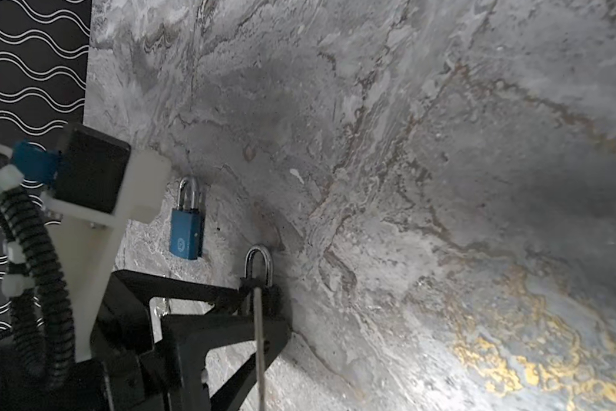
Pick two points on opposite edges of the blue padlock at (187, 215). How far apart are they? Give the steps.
Actual span ≈ 6.5 cm
Opposite edges: (185, 259), (190, 176)
Span in pixels = √((190 - 185)² + (259 - 176)²) = 83 px
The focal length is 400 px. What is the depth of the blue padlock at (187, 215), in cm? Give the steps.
Distance = focal length × actual span / span in pixels = 400 × 6.5 / 83 = 31.3 cm
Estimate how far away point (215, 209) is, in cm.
30.1
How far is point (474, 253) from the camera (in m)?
0.149
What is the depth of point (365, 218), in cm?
19.0
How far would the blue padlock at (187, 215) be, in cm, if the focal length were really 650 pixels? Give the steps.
Distance = focal length × actual span / span in pixels = 650 × 6.5 / 83 = 50.9 cm
